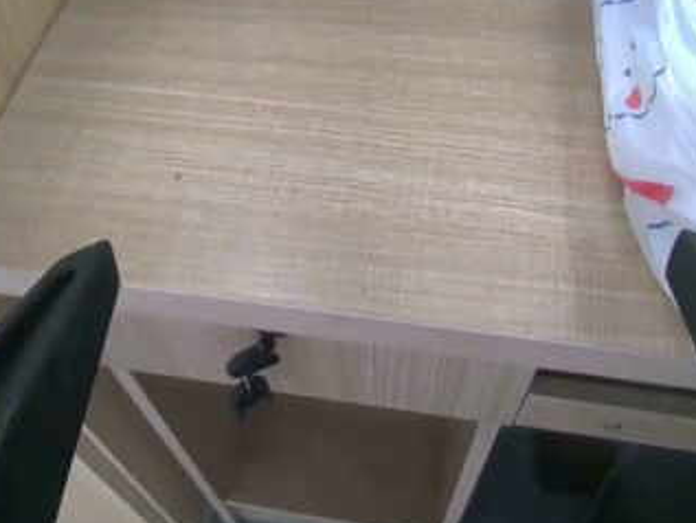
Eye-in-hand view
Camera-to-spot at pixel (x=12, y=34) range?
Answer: 41.8 cm
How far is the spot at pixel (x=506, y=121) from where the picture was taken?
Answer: 40.2 cm
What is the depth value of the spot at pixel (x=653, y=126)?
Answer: 31.2 cm
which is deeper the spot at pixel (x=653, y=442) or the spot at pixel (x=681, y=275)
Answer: the spot at pixel (x=653, y=442)
